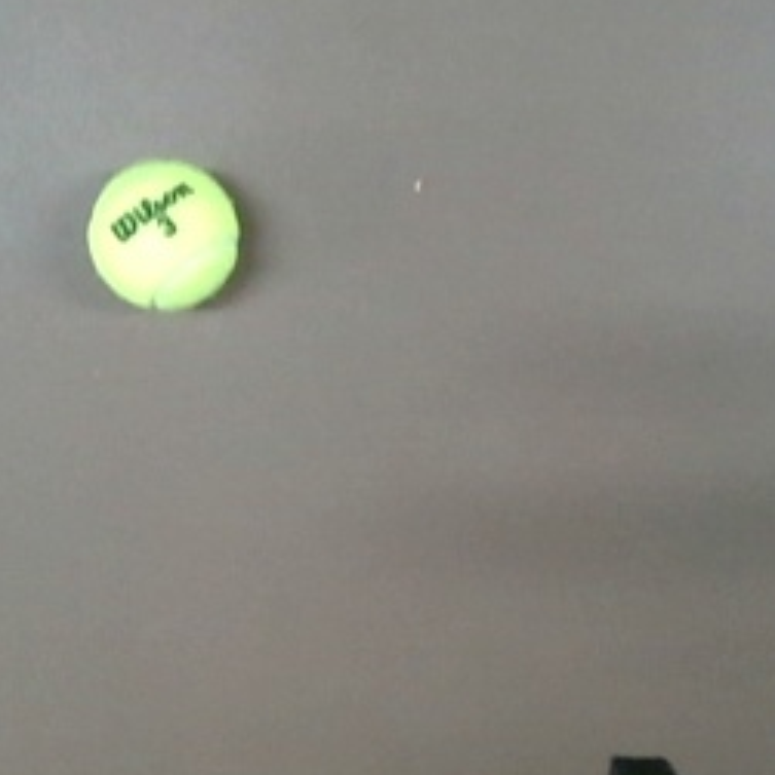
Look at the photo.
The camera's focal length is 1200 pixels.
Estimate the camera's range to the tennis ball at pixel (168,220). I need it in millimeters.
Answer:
526 millimeters from the camera.
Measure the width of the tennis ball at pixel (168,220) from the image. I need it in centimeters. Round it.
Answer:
I'd say 7 centimeters.
